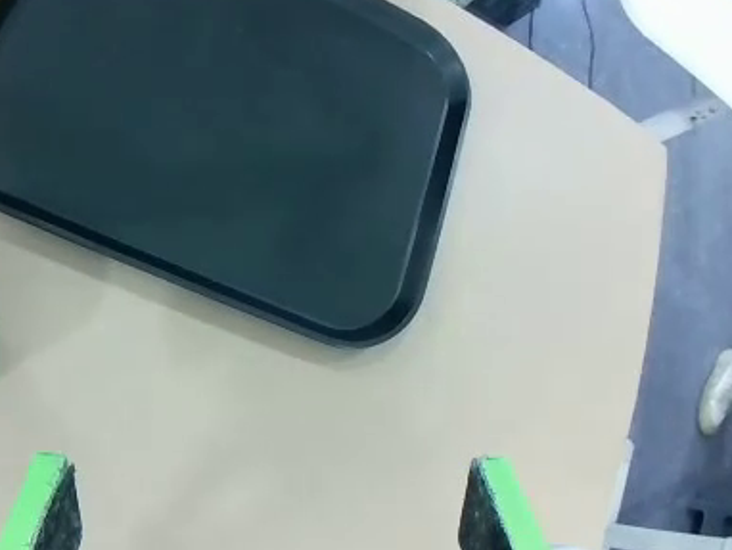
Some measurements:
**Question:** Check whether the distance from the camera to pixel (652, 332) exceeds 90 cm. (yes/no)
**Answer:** yes

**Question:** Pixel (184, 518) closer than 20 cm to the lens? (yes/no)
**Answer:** no

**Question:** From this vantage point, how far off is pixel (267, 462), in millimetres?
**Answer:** 428 mm

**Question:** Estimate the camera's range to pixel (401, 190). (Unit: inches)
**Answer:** 19.6 in

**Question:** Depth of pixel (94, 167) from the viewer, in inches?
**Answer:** 16.0 in

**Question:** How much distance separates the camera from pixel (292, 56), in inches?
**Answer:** 18.9 in

